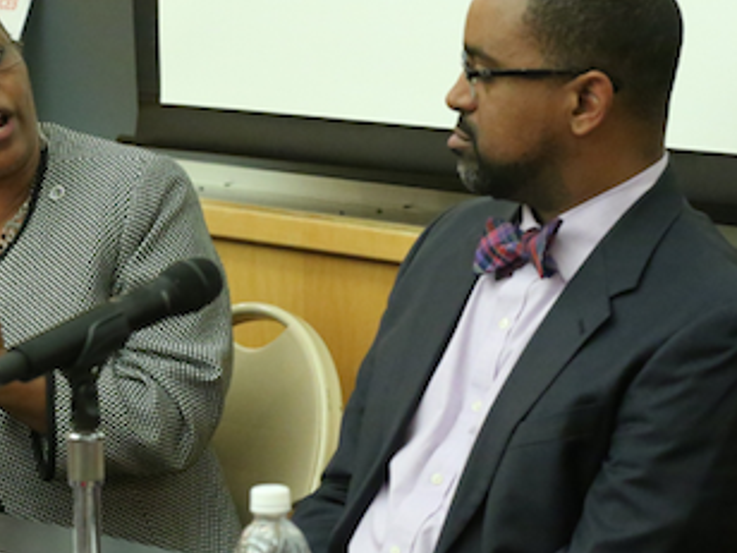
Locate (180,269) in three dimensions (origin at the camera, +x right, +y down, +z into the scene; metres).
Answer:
(-0.16, -0.01, 3.47)

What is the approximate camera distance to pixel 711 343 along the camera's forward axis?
4.51 meters

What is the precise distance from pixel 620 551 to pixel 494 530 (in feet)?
0.97

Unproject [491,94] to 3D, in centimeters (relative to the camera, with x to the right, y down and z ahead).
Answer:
(15, -22, 497)

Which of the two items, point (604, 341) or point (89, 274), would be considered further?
point (89, 274)

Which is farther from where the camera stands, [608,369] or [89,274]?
[89,274]

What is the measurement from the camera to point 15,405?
5484mm

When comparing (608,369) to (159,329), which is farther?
(159,329)

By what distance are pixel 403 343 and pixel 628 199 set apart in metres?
0.48

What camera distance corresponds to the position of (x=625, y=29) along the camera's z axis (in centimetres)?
488

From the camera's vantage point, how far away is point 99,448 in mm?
3455

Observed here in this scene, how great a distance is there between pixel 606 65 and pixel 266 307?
1.34 metres

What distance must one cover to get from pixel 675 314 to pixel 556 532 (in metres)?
0.29

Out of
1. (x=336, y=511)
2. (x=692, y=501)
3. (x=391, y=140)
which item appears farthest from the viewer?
(x=391, y=140)

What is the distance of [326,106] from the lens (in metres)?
7.26

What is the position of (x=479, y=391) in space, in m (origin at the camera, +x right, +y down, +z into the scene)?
(0.13, 0.14, 5.08)

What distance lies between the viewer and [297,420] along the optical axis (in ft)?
19.3

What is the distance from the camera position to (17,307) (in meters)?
5.81

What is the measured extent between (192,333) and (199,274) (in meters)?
2.08

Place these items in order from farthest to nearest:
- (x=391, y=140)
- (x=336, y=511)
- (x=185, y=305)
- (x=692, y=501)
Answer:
(x=391, y=140), (x=336, y=511), (x=692, y=501), (x=185, y=305)

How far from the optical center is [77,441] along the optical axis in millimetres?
3445

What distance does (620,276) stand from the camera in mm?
4731

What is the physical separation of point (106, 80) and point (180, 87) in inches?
28.9
